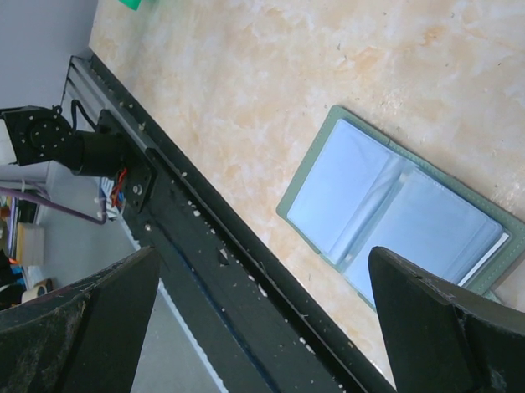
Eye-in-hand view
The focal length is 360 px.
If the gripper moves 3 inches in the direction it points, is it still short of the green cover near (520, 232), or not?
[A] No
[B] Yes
[A]
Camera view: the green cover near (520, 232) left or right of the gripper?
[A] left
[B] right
[B]
